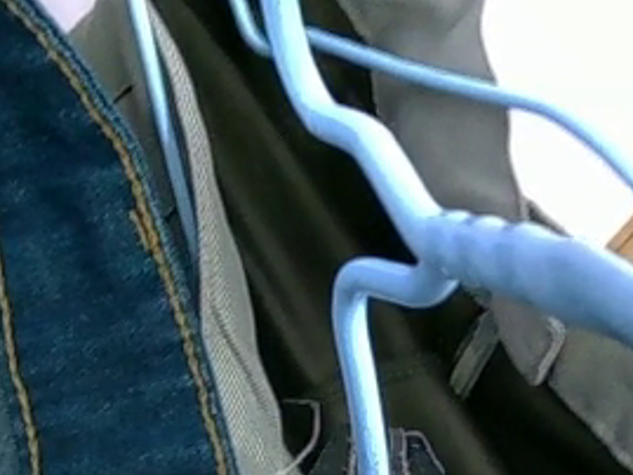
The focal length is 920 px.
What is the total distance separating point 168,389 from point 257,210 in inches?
1.92

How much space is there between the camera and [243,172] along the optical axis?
21.6cm

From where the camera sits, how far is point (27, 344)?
19.3 cm

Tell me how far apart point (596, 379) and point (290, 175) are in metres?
0.082

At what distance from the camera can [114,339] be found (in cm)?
19.1

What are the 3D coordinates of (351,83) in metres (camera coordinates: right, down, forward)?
(0.009, -0.036, 0.225)

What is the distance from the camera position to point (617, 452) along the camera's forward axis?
18.9 cm

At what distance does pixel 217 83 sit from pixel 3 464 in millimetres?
97

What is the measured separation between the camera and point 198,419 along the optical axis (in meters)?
0.182

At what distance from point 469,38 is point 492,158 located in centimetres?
2.9

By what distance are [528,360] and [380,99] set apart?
7.1cm

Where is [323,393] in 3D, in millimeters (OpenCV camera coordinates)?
(2, 33, 192)

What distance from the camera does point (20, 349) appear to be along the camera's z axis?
0.193 m

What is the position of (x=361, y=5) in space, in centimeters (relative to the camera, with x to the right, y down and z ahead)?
(1.1, -5.5, 22.5)

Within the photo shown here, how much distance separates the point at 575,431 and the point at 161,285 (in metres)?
0.094

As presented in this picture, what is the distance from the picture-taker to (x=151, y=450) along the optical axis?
7.12 inches

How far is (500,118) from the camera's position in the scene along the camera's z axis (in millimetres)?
214

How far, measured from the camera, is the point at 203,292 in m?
0.189
